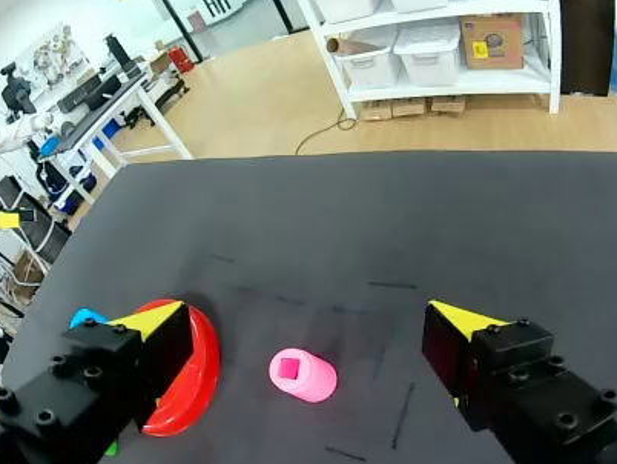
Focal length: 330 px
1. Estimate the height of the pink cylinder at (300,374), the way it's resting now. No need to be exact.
5 cm.
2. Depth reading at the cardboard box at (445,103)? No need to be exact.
143 cm.
